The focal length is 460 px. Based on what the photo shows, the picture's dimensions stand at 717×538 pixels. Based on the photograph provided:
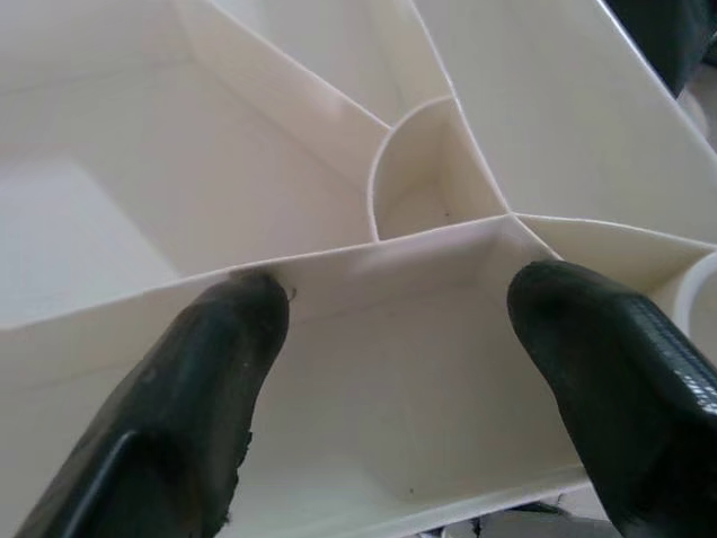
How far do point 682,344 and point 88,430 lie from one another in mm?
81

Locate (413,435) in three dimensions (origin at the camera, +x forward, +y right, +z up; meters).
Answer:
(0.100, 0.012, -0.036)

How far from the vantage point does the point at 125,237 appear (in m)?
0.135

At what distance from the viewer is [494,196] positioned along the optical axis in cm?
11.3

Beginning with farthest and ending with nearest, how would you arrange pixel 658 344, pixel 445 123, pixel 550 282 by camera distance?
pixel 445 123 > pixel 550 282 > pixel 658 344

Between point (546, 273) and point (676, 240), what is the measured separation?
3.3cm

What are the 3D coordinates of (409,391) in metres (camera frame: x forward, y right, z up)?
(0.104, 0.012, -0.028)

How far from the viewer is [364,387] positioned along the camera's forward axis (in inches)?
4.08

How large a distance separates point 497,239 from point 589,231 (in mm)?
20

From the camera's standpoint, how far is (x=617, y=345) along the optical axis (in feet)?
0.211

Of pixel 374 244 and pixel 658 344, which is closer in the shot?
pixel 658 344

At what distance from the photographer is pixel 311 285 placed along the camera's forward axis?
10.1cm

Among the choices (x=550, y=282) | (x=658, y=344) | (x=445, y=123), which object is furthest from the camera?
(x=445, y=123)

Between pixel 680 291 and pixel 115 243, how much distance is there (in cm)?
14.3

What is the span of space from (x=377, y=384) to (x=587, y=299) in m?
0.050

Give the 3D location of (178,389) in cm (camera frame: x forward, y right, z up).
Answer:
(6.0, -2.4, -1.6)

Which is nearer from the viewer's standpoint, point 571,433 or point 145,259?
point 571,433

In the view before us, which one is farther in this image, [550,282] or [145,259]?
[145,259]

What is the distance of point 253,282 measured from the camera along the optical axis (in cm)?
9.2

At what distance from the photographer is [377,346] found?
110mm

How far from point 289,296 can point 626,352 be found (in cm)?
6.6

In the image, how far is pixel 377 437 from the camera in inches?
3.91

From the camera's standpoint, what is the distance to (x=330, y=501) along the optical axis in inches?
3.73
